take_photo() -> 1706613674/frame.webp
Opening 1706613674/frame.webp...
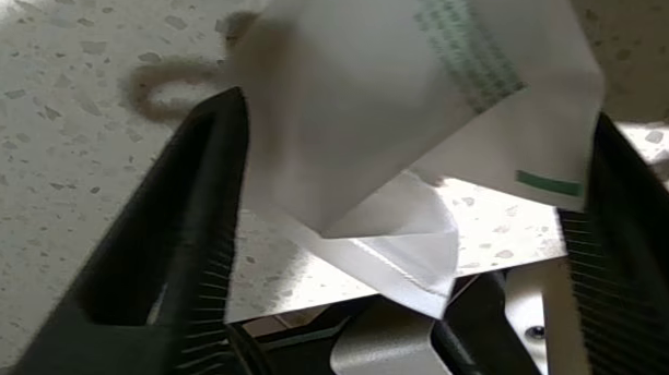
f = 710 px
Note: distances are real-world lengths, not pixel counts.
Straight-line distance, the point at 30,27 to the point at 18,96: 21 mm.
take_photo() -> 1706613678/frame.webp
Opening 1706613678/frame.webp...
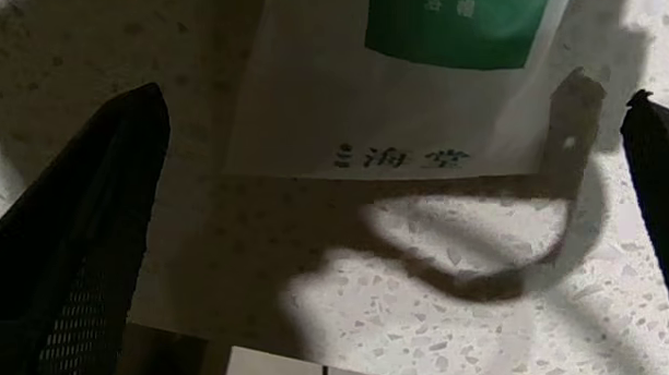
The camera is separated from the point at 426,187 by 163 mm.
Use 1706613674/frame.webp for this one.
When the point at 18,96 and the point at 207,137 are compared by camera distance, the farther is the point at 18,96.
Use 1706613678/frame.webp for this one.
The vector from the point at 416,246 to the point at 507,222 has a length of 23 mm.
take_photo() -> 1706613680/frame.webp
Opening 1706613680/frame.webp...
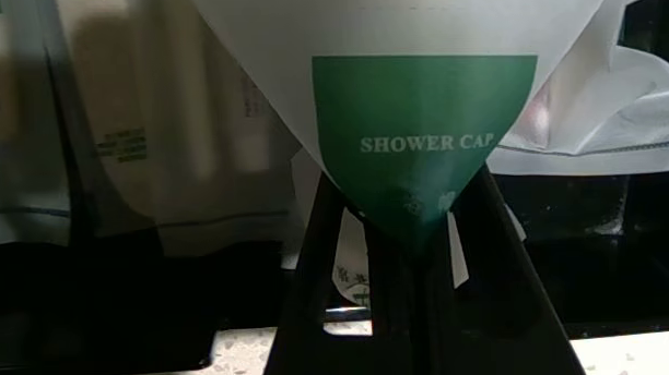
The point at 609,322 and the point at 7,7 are 157 mm apart.
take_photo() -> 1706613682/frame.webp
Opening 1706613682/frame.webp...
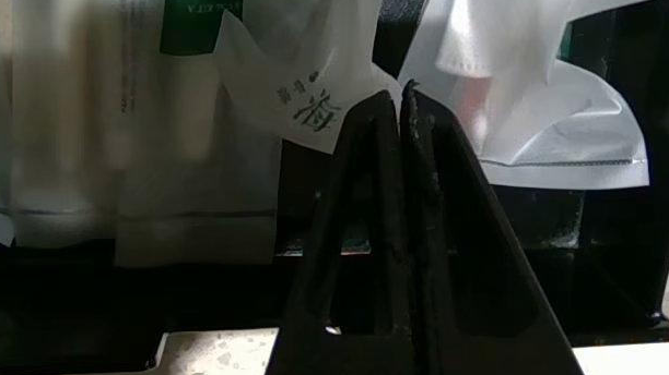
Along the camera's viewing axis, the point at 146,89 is 164 mm out.
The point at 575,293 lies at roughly 191 mm from the camera.
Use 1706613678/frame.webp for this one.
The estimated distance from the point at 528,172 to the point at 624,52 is 31 mm.
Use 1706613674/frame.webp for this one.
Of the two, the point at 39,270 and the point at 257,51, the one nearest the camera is the point at 257,51.
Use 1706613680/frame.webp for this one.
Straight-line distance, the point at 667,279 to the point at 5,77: 172 mm.
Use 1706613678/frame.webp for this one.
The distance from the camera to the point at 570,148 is 155 mm.
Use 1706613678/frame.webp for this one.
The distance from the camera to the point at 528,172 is 145 mm.
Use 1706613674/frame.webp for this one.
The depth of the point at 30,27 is 135 mm.
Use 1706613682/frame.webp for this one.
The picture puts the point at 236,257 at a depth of 188 mm.
